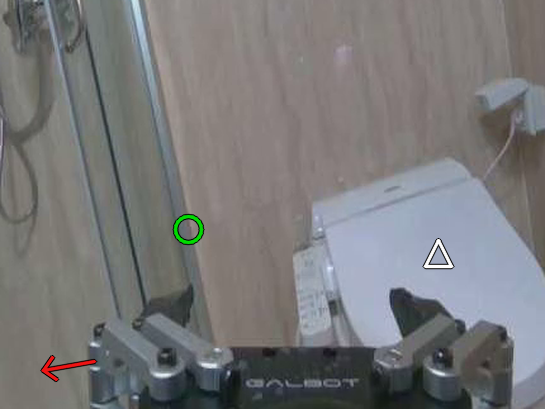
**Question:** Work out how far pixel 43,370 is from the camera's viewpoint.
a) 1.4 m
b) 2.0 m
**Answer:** a

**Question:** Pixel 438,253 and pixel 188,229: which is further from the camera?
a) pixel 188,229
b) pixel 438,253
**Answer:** a

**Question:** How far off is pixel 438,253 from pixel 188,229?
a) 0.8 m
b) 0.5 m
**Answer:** a

